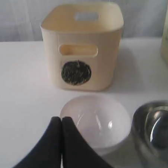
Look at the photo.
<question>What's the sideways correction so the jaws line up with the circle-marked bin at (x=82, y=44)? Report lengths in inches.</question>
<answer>right: 1.8</answer>
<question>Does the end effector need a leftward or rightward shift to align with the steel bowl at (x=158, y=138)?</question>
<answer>right</answer>
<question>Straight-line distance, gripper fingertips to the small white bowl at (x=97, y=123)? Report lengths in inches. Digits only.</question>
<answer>9.6</answer>
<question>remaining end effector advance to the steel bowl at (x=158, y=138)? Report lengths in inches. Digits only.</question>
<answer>4.6</answer>
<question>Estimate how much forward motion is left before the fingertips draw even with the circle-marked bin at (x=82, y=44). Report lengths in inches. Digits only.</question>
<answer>10.4</answer>
